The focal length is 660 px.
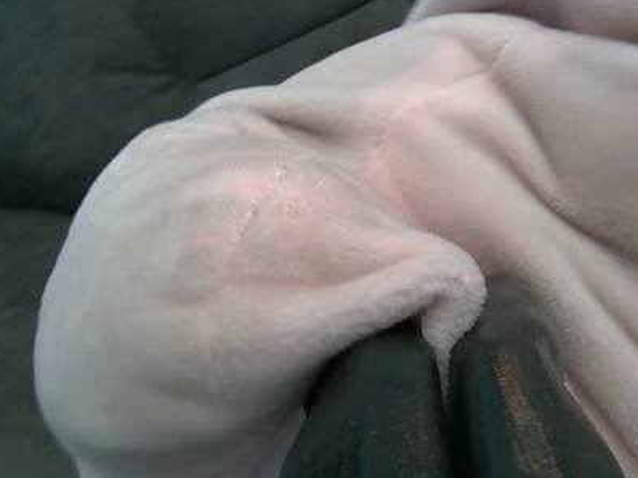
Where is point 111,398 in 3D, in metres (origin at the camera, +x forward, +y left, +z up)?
(0.086, 0.027, -0.021)

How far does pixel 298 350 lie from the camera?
73 millimetres

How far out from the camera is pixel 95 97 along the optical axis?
0.507 metres

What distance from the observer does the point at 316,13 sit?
1.869ft

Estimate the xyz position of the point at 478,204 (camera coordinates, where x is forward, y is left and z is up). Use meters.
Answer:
(0.105, -0.026, 0.006)

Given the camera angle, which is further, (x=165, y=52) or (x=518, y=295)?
(x=165, y=52)

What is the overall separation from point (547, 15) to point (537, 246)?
44mm

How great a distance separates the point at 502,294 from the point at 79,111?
1.541ft

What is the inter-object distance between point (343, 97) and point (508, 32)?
0.032m

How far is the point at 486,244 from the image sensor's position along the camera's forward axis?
0.339 feet

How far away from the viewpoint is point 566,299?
0.099 m

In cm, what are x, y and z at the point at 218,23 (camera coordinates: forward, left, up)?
(53.3, 7.9, 17.1)

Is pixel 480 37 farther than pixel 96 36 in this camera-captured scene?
No

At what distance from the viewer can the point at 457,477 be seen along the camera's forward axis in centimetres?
6.3

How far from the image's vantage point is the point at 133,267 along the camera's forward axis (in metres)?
0.086

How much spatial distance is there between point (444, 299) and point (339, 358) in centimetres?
1.5

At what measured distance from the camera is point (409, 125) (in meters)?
0.114

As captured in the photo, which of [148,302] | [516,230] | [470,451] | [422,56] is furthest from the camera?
[422,56]

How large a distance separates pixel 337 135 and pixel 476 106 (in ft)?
0.082

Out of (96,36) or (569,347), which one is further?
(96,36)

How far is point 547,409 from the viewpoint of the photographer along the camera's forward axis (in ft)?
0.207

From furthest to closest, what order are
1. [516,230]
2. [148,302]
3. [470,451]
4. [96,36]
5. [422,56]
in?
[96,36], [422,56], [516,230], [148,302], [470,451]

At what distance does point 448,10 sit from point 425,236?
3.00 inches
